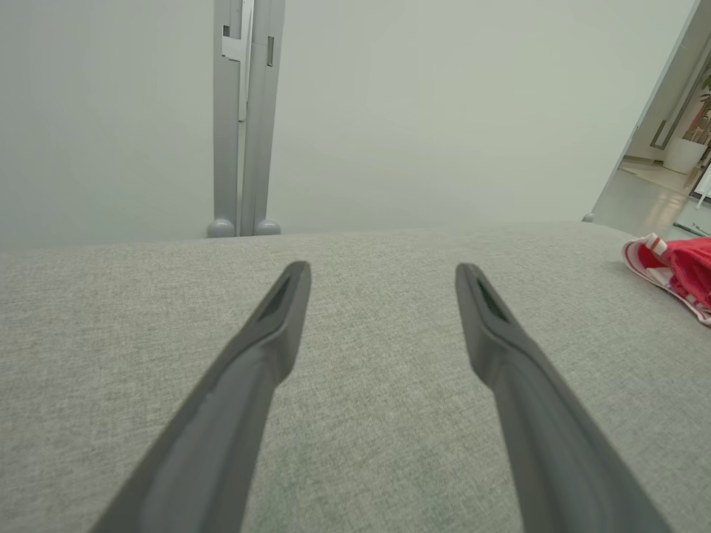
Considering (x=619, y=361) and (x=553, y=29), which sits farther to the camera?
(x=553, y=29)

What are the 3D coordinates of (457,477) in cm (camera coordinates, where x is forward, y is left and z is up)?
(13.7, -3.9, -8.0)

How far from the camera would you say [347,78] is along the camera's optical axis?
0.525 m

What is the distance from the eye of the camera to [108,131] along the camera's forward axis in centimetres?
44.5

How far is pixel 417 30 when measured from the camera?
0.528 metres

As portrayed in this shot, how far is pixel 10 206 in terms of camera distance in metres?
0.443

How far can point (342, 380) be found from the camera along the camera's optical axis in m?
0.167

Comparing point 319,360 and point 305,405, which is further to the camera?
point 319,360

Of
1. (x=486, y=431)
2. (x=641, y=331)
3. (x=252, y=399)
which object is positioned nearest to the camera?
(x=252, y=399)

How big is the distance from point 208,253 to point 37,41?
0.353m

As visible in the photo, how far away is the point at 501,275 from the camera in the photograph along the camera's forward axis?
0.291 m

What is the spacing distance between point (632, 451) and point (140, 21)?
1.890 feet

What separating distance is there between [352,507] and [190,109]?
499 mm

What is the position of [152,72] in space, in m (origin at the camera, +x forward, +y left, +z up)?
(0.431, 0.246, 0.236)

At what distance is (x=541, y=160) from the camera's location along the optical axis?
31.42 inches

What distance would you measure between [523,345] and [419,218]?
2.221 ft

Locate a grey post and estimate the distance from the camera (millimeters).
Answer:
(253, 118), 505 millimeters

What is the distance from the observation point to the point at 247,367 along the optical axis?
7.2 cm
